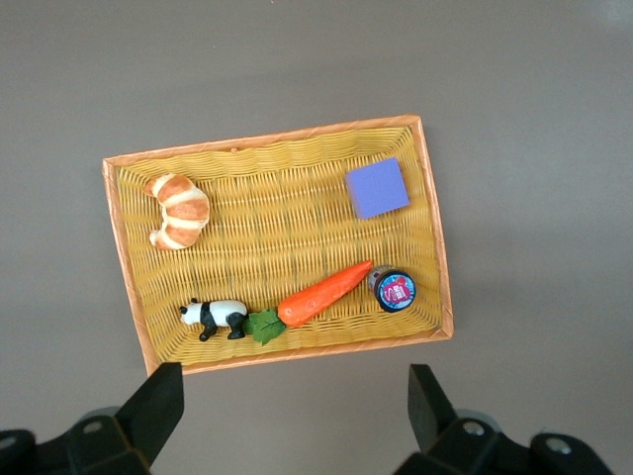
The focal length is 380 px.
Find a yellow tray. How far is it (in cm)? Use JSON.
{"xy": [288, 228], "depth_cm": 53.2}
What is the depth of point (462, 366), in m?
0.554
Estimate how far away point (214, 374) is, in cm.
55.0
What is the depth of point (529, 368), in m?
0.556
